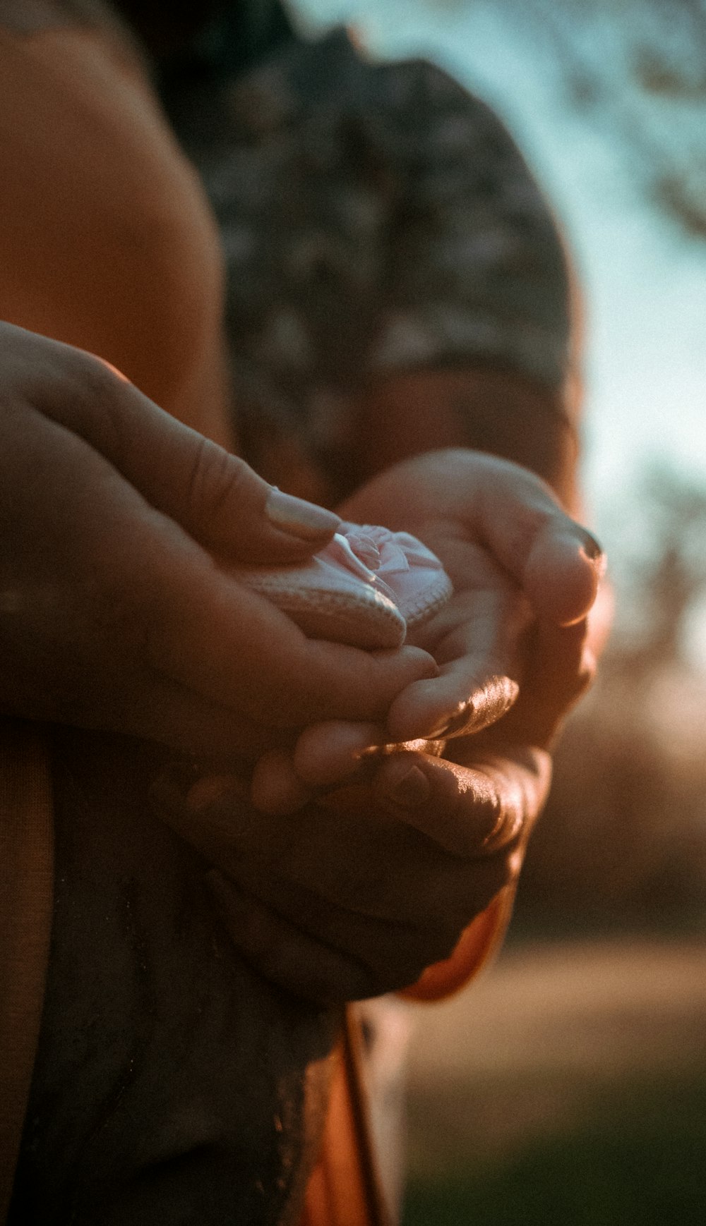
camera depth of the white baby shoe at pixel (359,587) ... 25.6 cm
